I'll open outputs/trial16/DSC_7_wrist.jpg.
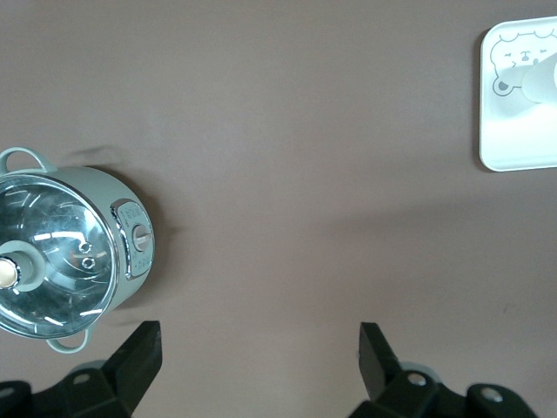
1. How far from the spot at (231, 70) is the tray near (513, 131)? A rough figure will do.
~18 inches
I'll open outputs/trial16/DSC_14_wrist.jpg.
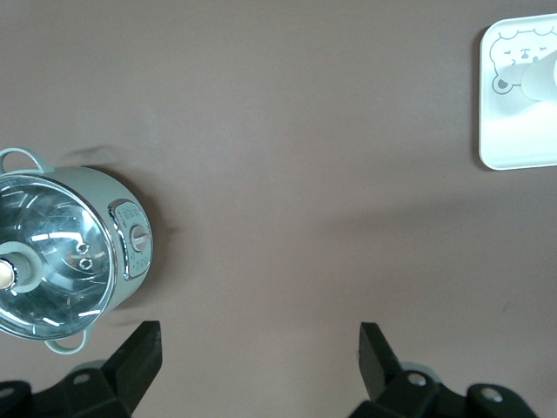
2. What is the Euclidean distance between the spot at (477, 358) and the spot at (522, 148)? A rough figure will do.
I'd say 15 inches.
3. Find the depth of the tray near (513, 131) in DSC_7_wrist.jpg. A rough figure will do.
Roughly 21 inches from the viewpoint.
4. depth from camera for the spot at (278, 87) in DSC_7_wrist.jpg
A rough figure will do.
Close to 21 inches.
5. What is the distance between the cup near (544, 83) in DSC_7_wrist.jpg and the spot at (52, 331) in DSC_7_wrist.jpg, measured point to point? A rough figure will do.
The distance is about 33 inches.
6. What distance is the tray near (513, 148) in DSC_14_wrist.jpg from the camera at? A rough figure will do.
Estimated at 21 inches.
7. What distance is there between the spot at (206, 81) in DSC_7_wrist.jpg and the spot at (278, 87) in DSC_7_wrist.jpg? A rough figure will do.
Approximately 5 inches.
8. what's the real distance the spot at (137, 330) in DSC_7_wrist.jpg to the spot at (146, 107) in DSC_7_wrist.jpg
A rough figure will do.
It comes to 20 inches.
